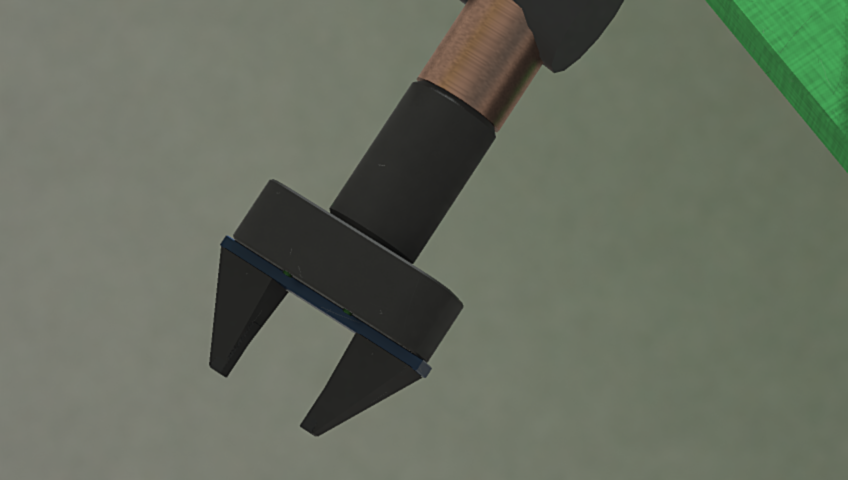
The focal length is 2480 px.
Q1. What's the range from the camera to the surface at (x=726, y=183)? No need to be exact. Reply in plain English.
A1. Its depth is about 221cm.

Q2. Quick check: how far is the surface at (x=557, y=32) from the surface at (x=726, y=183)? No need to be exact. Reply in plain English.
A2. It comes to 110cm.

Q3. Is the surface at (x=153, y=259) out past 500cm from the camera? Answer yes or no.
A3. no

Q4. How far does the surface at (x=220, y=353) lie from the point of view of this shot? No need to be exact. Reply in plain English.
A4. 114cm from the camera.

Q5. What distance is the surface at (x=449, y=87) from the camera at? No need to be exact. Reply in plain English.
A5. I'd estimate 113cm.

